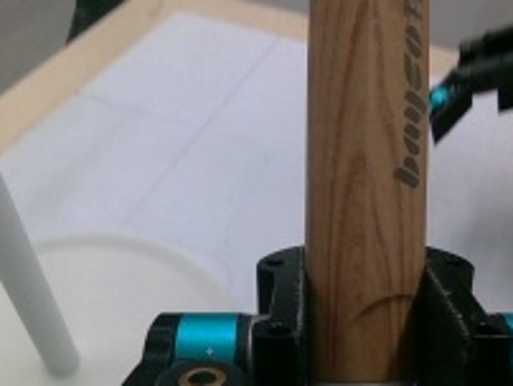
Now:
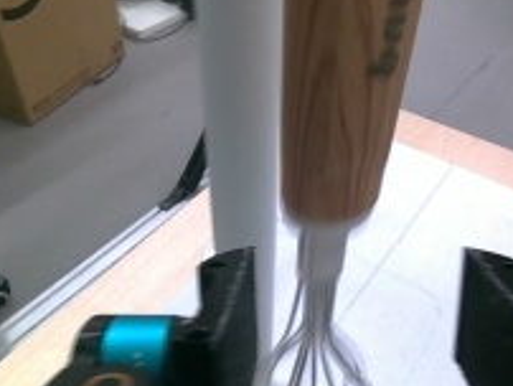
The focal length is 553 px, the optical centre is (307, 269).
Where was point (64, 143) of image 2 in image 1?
out of view
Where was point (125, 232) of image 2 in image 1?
out of view
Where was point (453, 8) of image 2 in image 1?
out of view
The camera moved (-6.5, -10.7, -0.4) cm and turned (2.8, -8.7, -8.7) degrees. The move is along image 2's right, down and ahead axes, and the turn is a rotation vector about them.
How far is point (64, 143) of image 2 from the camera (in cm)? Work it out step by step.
Same point in image 1: out of view, so can't triangulate
Estimated depth ~ 165.2 cm
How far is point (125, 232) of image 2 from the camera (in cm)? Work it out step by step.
Same point in image 1: out of view, so can't triangulate
Estimated depth ~ 142.3 cm
